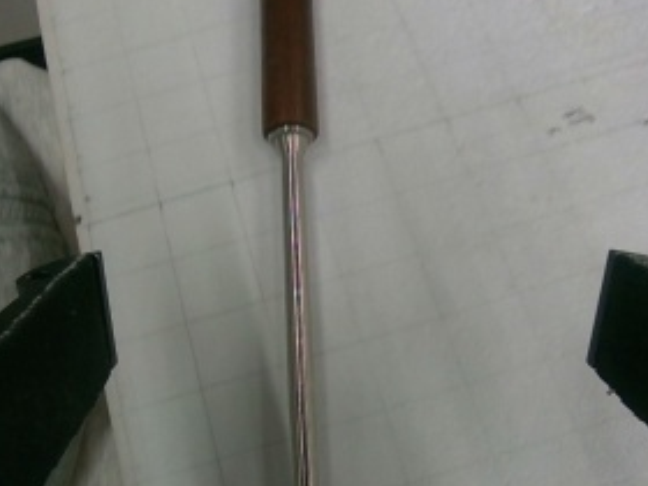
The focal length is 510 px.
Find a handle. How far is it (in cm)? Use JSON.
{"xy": [288, 70], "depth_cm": 15.9}
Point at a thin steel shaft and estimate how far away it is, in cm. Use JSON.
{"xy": [290, 140], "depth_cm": 15.8}
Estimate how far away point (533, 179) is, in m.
0.15
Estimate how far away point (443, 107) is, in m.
0.16
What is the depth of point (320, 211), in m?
0.16
